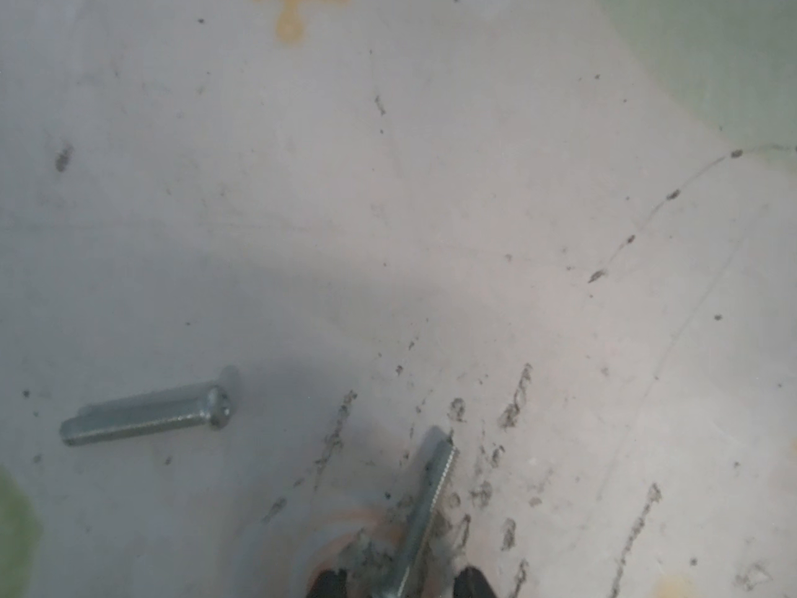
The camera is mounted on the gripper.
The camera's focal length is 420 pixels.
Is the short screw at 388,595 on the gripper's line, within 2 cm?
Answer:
yes
